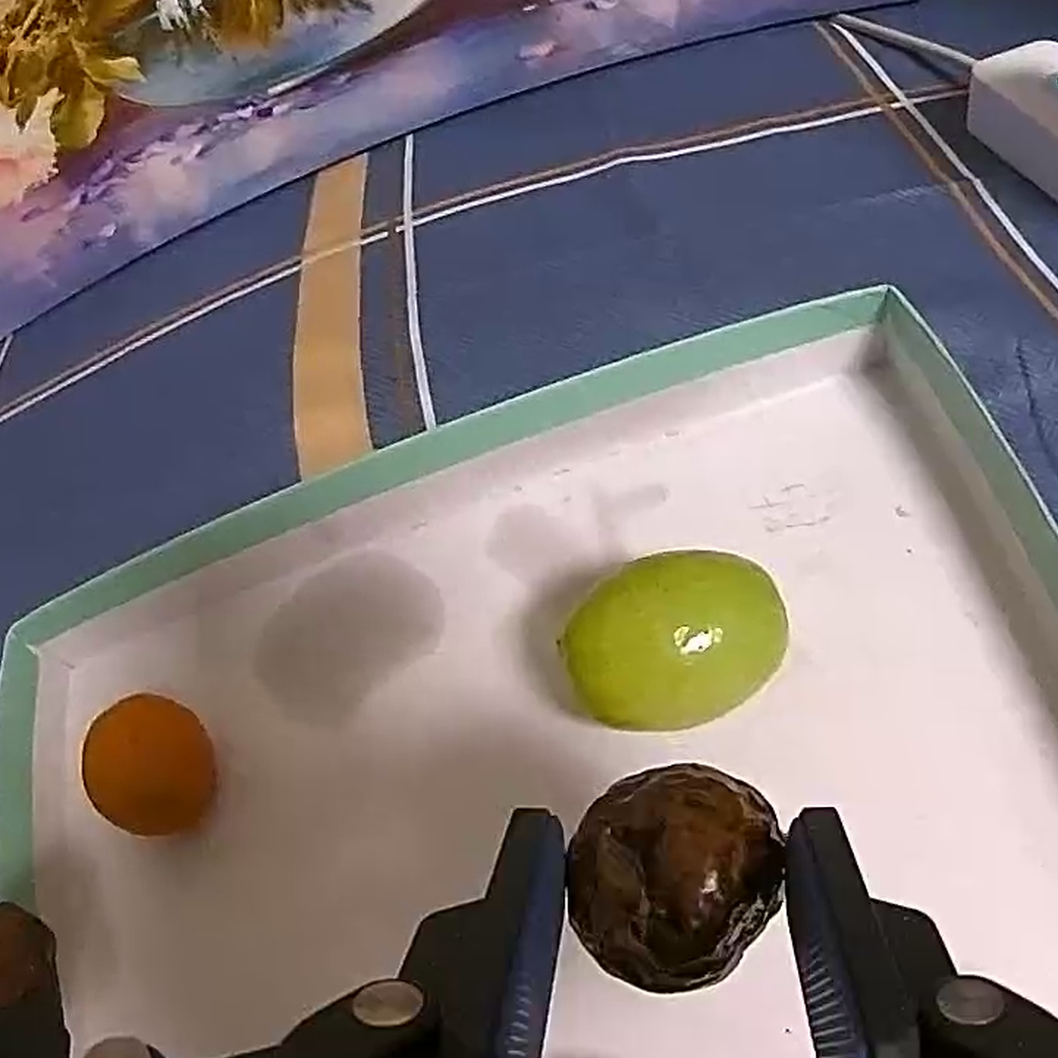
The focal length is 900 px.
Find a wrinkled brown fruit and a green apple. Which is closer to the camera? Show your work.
Wrinkled brown fruit: at (681, 850), depth ≈ 10.8 cm
Green apple: at (688, 631), depth ≈ 18.8 cm
Depths: 10.8 < 18.8
Closer: wrinkled brown fruit
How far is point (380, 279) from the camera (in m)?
0.30
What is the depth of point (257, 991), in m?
0.20
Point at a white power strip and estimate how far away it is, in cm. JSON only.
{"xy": [1032, 94], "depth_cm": 26.2}
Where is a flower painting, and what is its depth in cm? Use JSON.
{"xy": [101, 55], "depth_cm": 27.9}
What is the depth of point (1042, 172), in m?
0.27
